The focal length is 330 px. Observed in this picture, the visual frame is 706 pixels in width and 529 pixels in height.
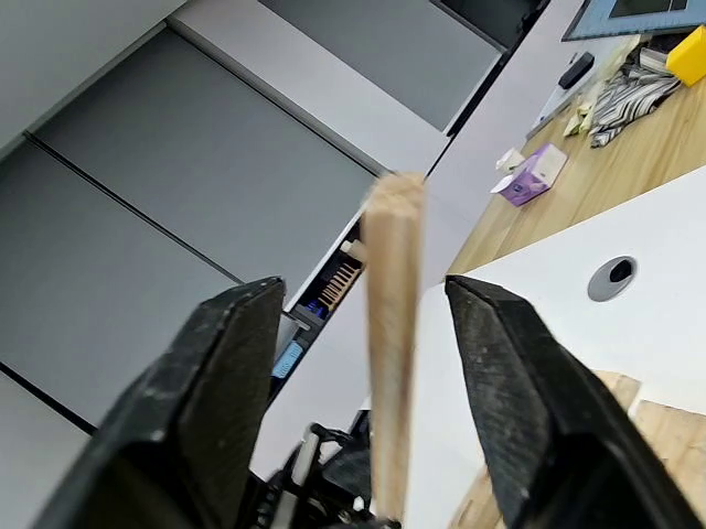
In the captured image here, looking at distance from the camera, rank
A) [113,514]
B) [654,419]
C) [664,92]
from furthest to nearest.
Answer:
1. [664,92]
2. [654,419]
3. [113,514]

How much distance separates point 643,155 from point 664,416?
42.4 centimetres

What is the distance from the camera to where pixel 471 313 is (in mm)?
87

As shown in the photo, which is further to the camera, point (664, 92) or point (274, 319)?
point (664, 92)

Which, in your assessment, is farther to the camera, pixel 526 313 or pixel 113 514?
pixel 526 313

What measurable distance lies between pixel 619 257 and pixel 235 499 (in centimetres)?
43.6

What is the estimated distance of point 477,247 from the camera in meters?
0.93

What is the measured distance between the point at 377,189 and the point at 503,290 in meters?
0.04

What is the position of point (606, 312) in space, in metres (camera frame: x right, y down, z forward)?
(0.246, 0.038, 0.337)

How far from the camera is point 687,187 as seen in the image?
1.105 ft

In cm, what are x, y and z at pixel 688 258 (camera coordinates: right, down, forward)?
(28.5, -1.4, 28.7)

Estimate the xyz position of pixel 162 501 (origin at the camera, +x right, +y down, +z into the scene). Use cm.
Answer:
(-3.2, 3.7, 5.4)

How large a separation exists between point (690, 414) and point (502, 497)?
0.20 meters

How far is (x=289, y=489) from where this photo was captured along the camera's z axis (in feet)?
0.59

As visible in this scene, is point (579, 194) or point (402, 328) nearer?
point (402, 328)

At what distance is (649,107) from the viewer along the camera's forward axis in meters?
0.52

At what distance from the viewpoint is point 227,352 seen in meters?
0.07

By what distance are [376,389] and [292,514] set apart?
0.375 ft

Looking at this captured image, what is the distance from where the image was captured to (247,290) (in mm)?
84

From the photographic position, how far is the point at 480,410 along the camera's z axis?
0.263 feet

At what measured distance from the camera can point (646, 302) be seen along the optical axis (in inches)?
11.82

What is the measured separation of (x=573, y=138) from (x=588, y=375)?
0.90 metres

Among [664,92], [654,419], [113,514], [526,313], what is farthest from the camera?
[664,92]
